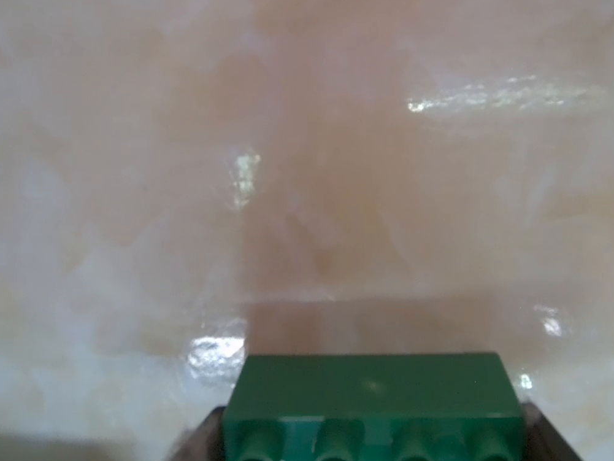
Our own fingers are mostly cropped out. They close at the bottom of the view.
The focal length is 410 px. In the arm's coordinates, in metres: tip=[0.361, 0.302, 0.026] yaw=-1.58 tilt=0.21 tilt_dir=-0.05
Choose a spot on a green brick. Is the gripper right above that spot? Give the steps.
Green brick: at (374, 401)
Where the gripper would land: (369, 435)
Offset right in the image ~ 0.001 m
Offset up in the image ~ 0.011 m
Image right, in the arm's axes = (cos(yaw), sin(yaw)) = (cos(-1.58), sin(-1.58)) = (-0.009, -1.000)
Image up, in the arm's axes = (-sin(yaw), cos(yaw)) = (1.000, -0.009)
Move = offset right * image right + offset up * image up = 0.001 * (-0.009, -1.000) + 0.011 * (1.000, -0.009) = (0.011, -0.001) m
New position = tip + move = (0.361, 0.302) + (0.011, -0.001) = (0.372, 0.301) m
Length of the move = sqrt(0.011**2 + (-0.001)**2) = 0.011 m
Lined up (within 0.02 m)? 0.011 < 0.02, so yes
